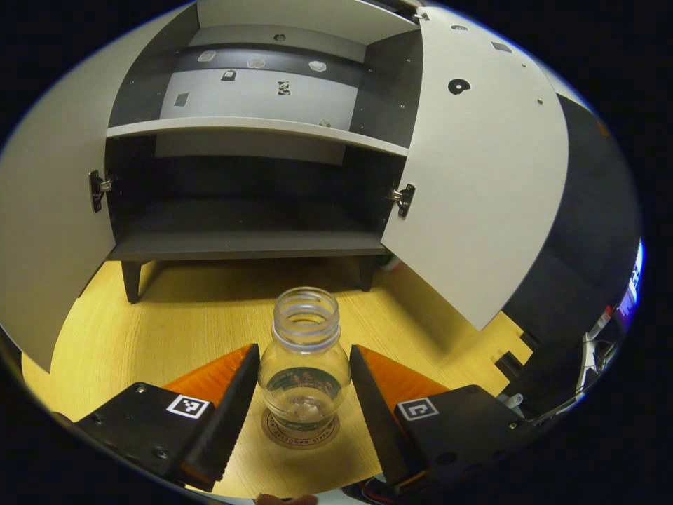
[request] In terms of distance from the camera, does the cabinet at [252, 242] exceed the bottle at [304, 369]? Write 1 for yes and 0 for no.
[reply] 1
[request] In terms of distance from the camera, does point [167, 268] exceed point [262, 163]? Write 1 for yes and 0 for no.
[reply] 0
[request] In terms of distance from the camera, does point [128, 293] exceed point [351, 275]? Write 1 for yes and 0 for no.
[reply] 0
[request] In terms of distance from the camera, does point [374, 363] exceed point [462, 348]? Write 1 for yes and 0 for no.
[reply] 0
[request] From the camera, how far is point [250, 270], in cm?
[reply] 40.9
[request] Using depth, how far is point [167, 268] from point [128, 293], in cm?
[reply] 11.7
[request] How much distance lies between the bottle at [304, 369] and the cabinet at [252, 242], point to point, in cm?
[reply] 22.1
[request] Next, the distance between point [462, 348] and point [374, 363]. Answer in cm.
[reply] 31.6
